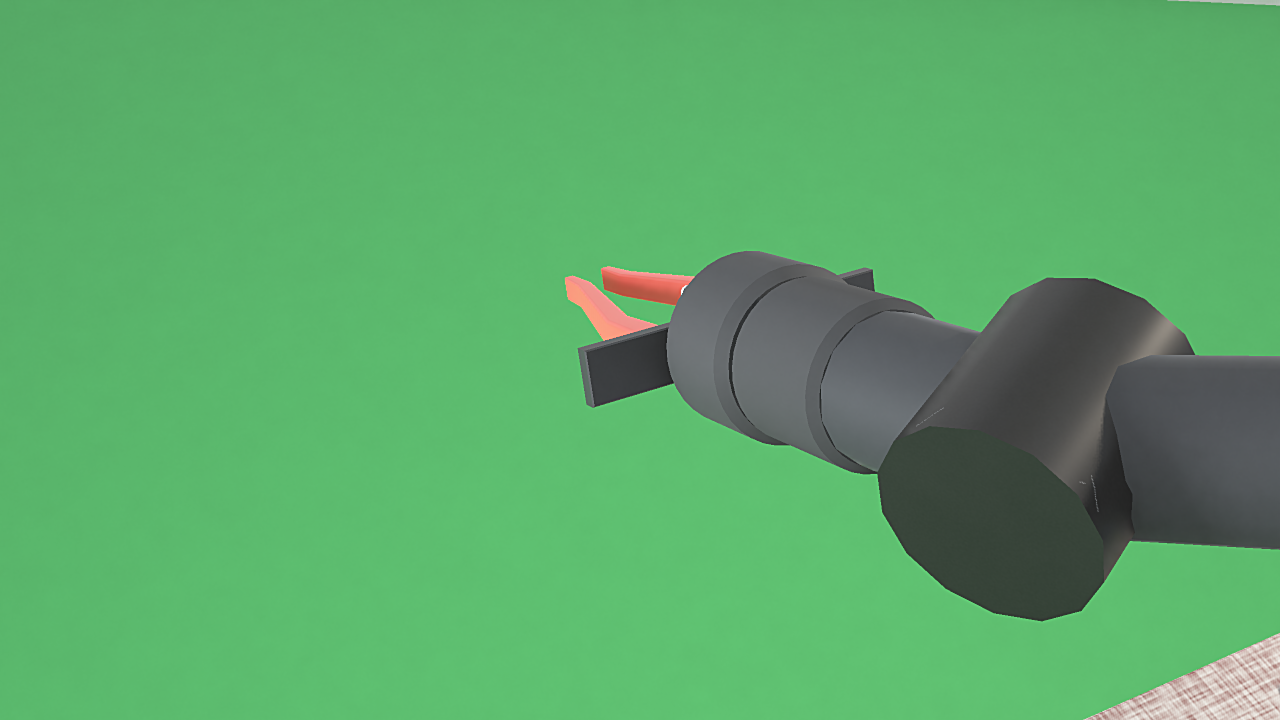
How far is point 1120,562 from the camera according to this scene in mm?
2230

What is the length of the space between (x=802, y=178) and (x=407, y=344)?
76.9cm

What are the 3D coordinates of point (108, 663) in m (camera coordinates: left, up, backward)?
(0.687, -0.392, -2.119)

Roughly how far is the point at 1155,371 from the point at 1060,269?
7.668 ft

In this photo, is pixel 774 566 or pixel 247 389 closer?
pixel 774 566

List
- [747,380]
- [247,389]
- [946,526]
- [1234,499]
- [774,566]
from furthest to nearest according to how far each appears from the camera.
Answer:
[247,389] → [774,566] → [747,380] → [946,526] → [1234,499]

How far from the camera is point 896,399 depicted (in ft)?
1.48

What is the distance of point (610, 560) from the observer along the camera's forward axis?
2.24 meters

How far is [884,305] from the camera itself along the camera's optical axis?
48.8 centimetres

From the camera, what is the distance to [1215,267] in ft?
8.77

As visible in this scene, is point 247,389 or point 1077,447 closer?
point 1077,447

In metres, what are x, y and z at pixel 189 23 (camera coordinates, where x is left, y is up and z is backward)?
(0.886, 0.662, -3.225)

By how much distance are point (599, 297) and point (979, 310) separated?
6.740 ft

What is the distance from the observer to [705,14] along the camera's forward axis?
3238mm

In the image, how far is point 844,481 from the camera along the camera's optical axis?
2340 mm

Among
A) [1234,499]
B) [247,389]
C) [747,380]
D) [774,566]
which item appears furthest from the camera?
[247,389]

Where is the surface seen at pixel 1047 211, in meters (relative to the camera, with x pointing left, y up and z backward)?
(-0.692, 0.252, -2.782)

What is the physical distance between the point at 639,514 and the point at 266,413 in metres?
0.59

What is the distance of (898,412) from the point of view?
1.474 feet

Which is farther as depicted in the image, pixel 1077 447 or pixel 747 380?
pixel 747 380

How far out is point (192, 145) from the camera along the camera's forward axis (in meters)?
2.93

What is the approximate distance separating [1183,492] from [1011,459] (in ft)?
0.14

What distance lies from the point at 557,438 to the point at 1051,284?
1.98 meters
